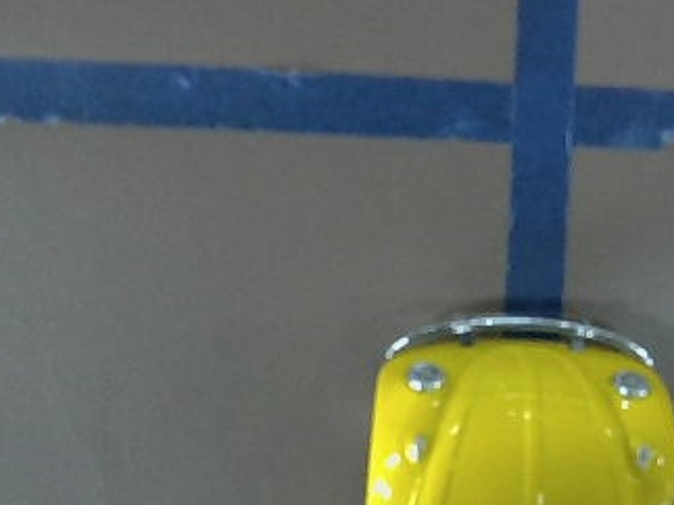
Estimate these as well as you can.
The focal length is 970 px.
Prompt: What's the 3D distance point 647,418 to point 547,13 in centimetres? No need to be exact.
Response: Approx. 7 centimeters.

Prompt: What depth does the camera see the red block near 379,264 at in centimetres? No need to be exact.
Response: I can't spot any red block.

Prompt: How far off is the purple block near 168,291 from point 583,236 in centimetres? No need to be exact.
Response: No purple block in view, so I can't say.

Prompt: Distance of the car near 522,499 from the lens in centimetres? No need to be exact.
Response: Approx. 13 centimeters.

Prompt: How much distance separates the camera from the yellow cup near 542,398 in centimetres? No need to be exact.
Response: This photo doesn't show any yellow cup.

